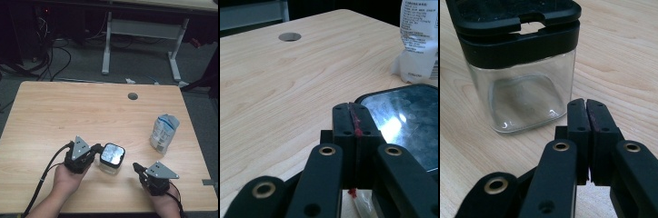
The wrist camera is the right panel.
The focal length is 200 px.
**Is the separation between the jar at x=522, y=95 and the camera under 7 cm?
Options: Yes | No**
No

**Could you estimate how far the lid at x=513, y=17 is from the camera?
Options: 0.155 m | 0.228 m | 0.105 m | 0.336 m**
0.105 m

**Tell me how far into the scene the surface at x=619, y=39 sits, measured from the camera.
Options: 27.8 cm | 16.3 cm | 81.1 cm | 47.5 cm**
27.8 cm

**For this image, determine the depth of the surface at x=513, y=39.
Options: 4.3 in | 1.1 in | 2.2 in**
4.3 in

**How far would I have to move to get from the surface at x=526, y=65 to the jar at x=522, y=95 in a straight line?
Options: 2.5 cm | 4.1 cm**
2.5 cm

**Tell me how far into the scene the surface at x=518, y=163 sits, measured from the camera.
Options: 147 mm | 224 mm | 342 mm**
147 mm

